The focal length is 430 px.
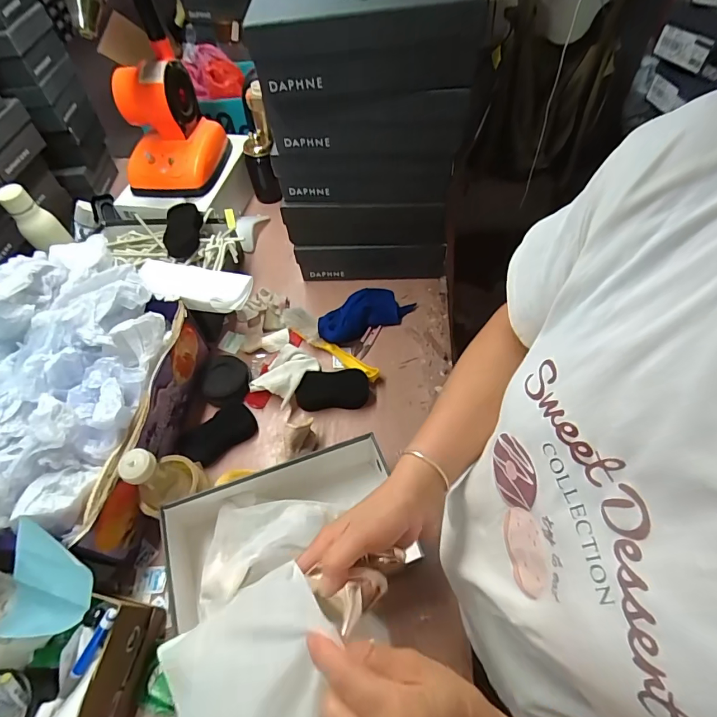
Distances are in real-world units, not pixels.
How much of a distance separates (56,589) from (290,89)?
0.704 meters

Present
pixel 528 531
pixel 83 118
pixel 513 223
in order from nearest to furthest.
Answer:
pixel 528 531 → pixel 83 118 → pixel 513 223

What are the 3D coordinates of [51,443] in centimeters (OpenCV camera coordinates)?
(-37.1, 10.3, 51.8)

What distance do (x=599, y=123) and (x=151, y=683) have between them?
138.0 centimetres

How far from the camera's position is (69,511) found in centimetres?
52.7

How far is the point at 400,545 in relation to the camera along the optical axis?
0.371m

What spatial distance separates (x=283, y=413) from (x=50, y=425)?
0.334 metres

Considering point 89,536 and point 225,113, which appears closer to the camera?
point 89,536

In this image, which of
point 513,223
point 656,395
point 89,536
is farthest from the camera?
point 513,223

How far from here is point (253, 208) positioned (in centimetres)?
103.7

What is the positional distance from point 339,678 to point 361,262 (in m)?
0.732

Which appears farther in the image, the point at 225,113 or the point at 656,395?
the point at 225,113

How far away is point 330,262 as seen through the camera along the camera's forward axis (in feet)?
2.868

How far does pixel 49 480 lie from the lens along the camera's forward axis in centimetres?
53.2

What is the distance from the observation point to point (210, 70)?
1.070 meters

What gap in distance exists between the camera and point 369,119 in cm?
61.9

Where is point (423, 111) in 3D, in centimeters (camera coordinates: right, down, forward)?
(9.5, -35.9, 62.2)

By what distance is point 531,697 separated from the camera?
1.253 feet

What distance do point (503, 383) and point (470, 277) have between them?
0.995m

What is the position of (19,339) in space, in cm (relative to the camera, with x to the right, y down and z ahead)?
(-51.0, -2.9, 64.4)

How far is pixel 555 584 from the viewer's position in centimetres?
27.0

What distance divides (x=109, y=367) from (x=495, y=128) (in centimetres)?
103.1

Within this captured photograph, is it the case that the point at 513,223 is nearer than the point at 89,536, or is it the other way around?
the point at 89,536
